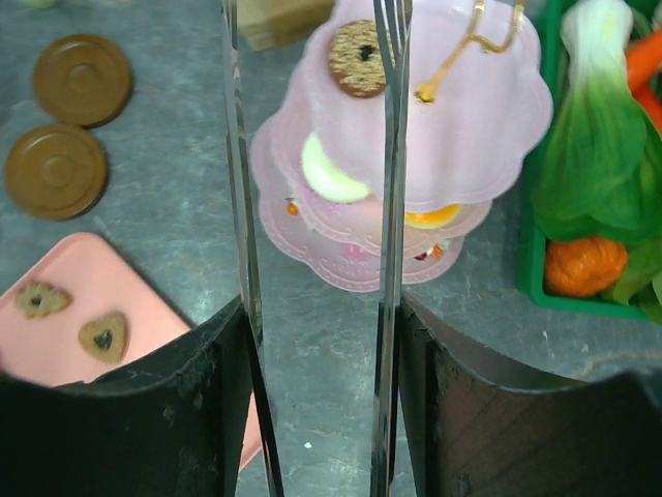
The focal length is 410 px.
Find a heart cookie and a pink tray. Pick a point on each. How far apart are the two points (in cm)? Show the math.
Heart cookie: pixel (101, 337), depth ≈ 42.1 cm
Pink tray: pixel (81, 264), depth ≈ 44.0 cm
Gap in the image plane ≈ 8.2 cm
Depth gap = 44.0 − 42.1 = 1.9 cm
Straight-line distance = √(gap in the image plane² + depth gap²) = √(8.2² + 1.9²) = 8.4 cm
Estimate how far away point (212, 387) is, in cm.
8.9
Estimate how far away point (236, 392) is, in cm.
11.2
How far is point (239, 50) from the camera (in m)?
0.479
